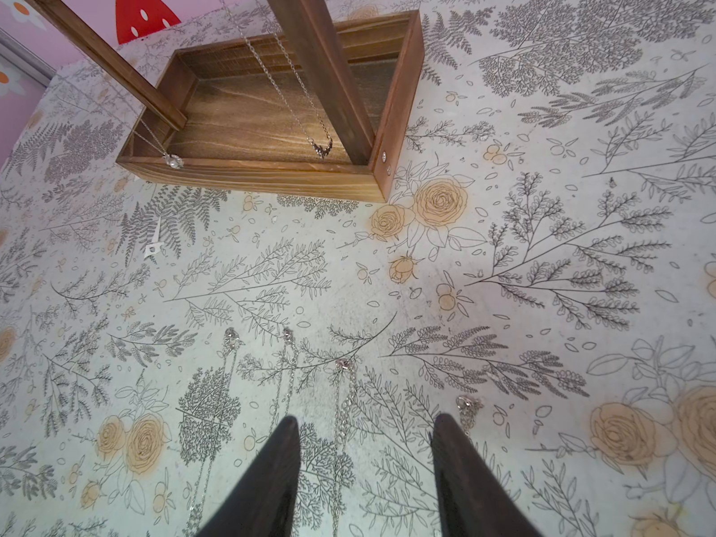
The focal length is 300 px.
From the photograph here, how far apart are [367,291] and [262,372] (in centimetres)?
9.2

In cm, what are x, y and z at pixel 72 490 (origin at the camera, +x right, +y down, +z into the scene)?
(-22.0, 15.9, 23.7)

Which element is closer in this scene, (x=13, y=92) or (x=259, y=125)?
(x=259, y=125)

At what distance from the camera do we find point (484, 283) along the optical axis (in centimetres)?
18.5

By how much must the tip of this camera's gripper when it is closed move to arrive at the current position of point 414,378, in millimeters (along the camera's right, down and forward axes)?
(32, 12, 85)

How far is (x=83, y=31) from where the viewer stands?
0.242 m

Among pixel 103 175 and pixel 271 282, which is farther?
pixel 103 175

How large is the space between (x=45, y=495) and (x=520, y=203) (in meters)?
0.413

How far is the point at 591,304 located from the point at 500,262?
51mm

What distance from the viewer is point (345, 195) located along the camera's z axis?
9.10 inches

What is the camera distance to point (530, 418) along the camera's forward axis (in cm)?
15.5

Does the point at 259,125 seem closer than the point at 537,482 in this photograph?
No

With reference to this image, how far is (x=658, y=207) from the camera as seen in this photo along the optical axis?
0.167 m

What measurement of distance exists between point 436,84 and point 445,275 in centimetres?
15.7

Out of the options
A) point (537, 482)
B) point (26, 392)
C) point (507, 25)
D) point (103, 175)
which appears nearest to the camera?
point (537, 482)

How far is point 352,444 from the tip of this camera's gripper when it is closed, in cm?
9.8

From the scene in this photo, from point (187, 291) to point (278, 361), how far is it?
0.371 feet

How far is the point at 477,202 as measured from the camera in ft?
0.665

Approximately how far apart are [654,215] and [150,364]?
0.367 m

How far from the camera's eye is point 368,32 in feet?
0.842

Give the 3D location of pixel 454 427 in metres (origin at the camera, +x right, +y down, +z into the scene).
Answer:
(0.028, 0.043, 0.087)

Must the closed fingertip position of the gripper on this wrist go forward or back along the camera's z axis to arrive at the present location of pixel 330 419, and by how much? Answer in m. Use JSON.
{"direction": "forward", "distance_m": 0.095}

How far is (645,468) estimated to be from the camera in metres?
0.135

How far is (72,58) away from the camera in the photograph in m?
0.553

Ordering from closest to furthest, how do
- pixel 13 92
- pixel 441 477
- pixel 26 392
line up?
pixel 441 477 < pixel 26 392 < pixel 13 92

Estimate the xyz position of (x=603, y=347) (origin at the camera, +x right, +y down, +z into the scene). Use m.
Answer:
(0.129, 0.039, 0.155)

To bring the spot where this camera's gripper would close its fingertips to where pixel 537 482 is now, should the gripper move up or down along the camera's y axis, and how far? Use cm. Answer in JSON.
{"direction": "down", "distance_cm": 4.9}
